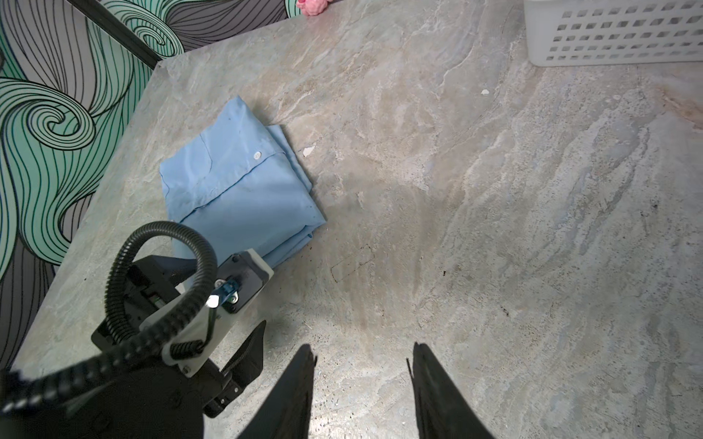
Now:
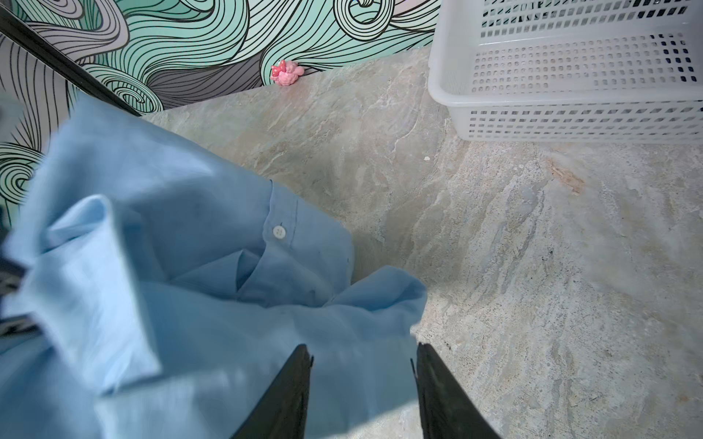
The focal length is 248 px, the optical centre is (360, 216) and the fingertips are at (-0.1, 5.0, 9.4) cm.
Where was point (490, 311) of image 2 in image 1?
[563, 274]
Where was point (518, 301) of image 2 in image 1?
[603, 265]
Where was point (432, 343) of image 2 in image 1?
[484, 309]
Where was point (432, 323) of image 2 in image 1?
[486, 285]
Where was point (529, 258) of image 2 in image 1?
[623, 213]
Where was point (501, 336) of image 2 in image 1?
[576, 304]
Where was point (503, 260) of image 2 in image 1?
[585, 215]
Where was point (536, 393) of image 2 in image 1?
[622, 375]
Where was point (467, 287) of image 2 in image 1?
[533, 245]
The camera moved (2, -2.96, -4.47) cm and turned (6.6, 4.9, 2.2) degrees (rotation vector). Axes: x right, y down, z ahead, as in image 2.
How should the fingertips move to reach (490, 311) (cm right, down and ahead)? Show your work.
In image 1: (563, 274)
Lens distortion: small
Corrected for the turn = (563, 274) rotated by (-6.6, -4.9, -2.2) degrees = (538, 293)
Parallax in x = 538 - 490 = 48 px
Pixels from centre = 538 - 360 = 178 px
Depth = (focal length · move right - pixels from centre · move ahead) / parallax = (248 · 2 - 178 · (-4.47)) / 48 = (496 - (-795.66)) / 48 = 1291.66 / 48 = 26.9 cm
Right of the camera ≈ 14.0 cm
Down from the camera ≈ 9.7 cm
Offset = (right, down, depth) - fingertips = (14.0, 9.7, 26.9) - (-0.1, 5.0, 9.4) = (14.1, 4.7, 17.5) cm
Between the fingers? no
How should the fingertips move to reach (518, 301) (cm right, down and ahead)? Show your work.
In image 1: (603, 265)
Lens distortion: small
Corrected for the turn = (603, 265) rotated by (-6.6, -4.9, -2.2) degrees = (572, 282)
Parallax in x = 572 - 518 = 54 px
Pixels from centre = 572 - 360 = 212 px
Depth = (focal length · move right - pixels from centre · move ahead) / parallax = (248 · 2 - 212 · (-4.47)) / 54 = (496 - (-947.64)) / 54 = 1443.64 / 54 = 26.7 cm
Right of the camera ≈ 17.0 cm
Down from the camera ≈ 8.6 cm
Offset = (right, down, depth) - fingertips = (17.0, 8.6, 26.7) - (-0.1, 5.0, 9.4) = (17.1, 3.6, 17.3) cm
Between the fingers? no
